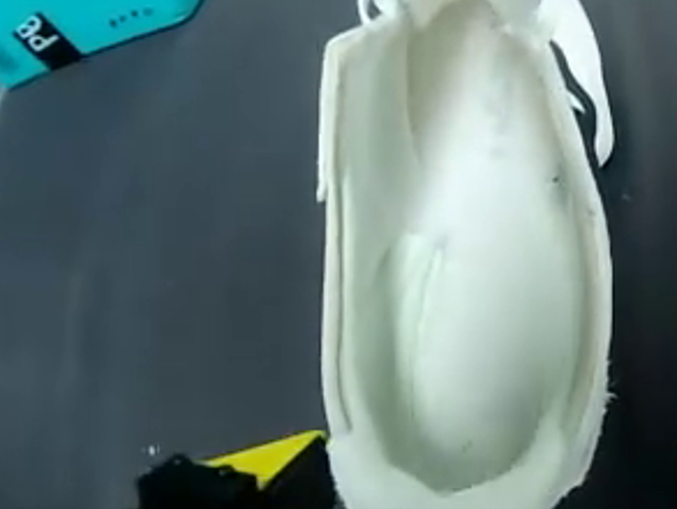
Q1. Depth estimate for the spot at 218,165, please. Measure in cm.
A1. 27.4 cm

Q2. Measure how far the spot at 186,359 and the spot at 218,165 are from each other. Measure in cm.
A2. 10.8 cm

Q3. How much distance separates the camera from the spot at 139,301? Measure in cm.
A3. 26.1 cm

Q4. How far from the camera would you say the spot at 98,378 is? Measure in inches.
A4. 10.1 in

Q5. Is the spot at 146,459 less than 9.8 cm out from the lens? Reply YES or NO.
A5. NO

